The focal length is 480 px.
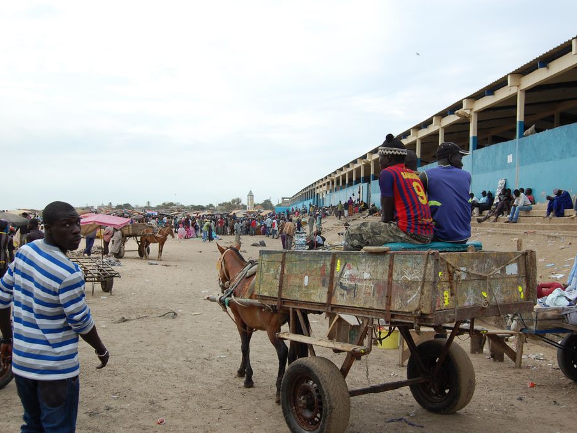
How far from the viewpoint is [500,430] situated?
4.80m

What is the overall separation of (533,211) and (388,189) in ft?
46.2

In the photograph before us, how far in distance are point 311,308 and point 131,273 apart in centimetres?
1384

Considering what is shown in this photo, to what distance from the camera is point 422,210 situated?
4318 mm

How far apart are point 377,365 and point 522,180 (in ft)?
45.8

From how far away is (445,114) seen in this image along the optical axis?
24.8m

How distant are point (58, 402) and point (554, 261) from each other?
10836 millimetres

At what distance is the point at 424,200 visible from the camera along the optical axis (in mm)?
4353

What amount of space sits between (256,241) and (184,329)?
96.2 feet

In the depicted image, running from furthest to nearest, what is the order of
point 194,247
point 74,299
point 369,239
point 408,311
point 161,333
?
point 194,247 → point 161,333 → point 369,239 → point 408,311 → point 74,299

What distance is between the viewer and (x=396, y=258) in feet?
12.4

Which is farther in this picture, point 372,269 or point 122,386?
point 122,386

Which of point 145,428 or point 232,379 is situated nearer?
point 145,428

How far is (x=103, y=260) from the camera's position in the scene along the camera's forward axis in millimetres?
18257

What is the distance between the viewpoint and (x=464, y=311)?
3.70 meters

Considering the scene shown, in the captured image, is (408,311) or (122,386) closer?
(408,311)

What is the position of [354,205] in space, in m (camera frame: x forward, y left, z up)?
(37.88, -5.22, 0.83)

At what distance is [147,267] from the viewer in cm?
1916

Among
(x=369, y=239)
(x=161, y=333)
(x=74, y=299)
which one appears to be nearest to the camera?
(x=74, y=299)

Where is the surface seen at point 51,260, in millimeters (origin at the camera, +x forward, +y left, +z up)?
(2924, 1441, -266)

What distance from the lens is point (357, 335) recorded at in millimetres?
4481

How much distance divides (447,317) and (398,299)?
0.38m

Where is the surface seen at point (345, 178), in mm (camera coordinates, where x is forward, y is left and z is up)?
(51249, -6112, 4057)
